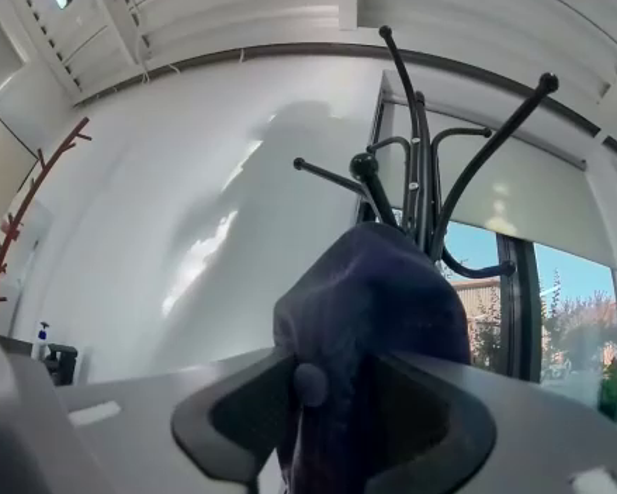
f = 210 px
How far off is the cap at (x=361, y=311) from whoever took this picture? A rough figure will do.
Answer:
10 centimetres
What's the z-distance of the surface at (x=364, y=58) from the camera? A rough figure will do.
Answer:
100 centimetres
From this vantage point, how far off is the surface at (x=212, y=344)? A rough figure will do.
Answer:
43 centimetres
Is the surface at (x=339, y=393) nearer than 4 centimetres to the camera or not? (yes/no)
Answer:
No
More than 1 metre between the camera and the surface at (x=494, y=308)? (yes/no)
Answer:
No
